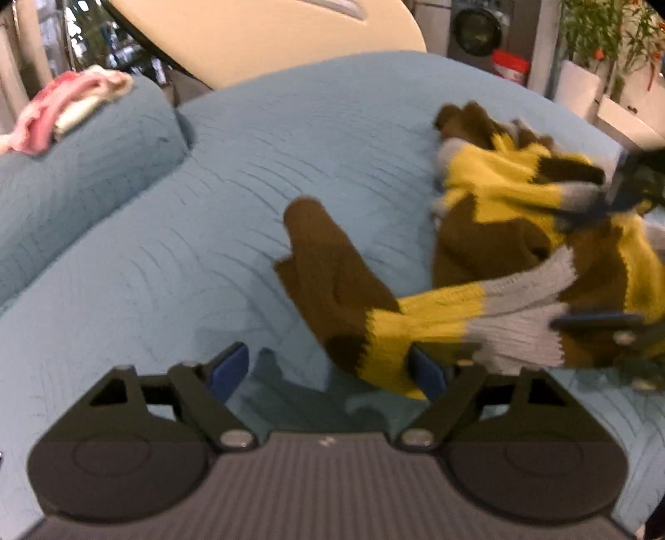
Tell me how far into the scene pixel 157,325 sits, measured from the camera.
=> That's 195 millimetres.
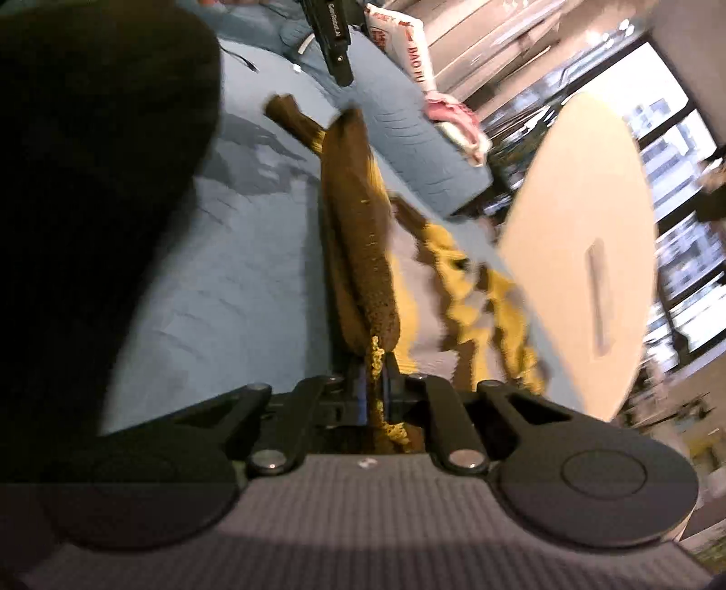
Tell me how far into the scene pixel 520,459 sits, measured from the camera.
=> That's 55 millimetres.
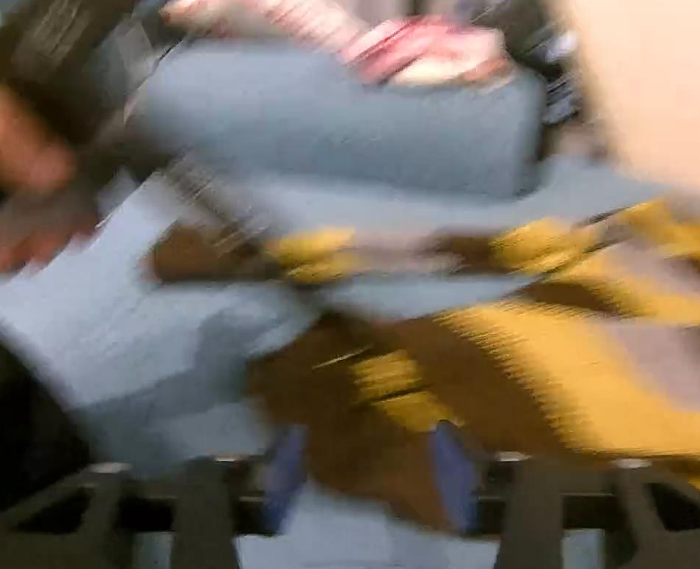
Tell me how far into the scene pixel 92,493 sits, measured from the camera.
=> That's 79 millimetres.
